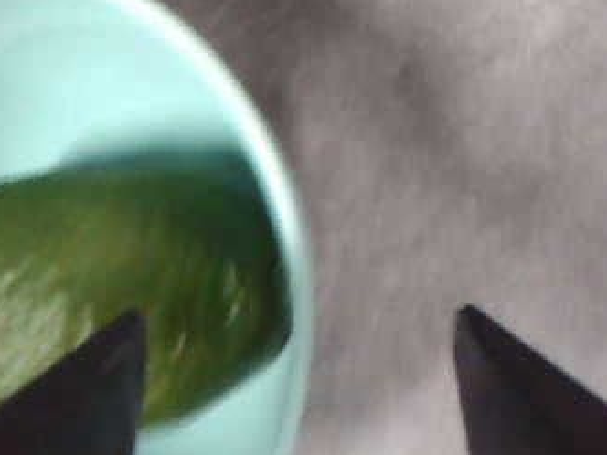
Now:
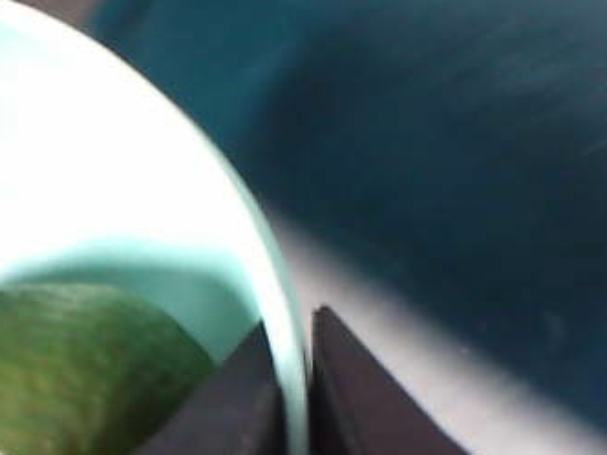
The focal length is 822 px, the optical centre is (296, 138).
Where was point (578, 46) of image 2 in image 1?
out of view
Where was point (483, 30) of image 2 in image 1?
out of view
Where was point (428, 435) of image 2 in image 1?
on the gripper
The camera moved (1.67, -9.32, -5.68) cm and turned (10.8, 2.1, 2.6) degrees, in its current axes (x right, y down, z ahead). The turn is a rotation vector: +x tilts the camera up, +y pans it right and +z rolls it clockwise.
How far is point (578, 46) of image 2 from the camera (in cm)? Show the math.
In image 1: out of view, so can't triangulate
Depth ≈ 24.1 cm
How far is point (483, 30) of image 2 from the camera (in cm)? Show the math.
In image 1: out of view, so can't triangulate
Depth ≈ 24.8 cm
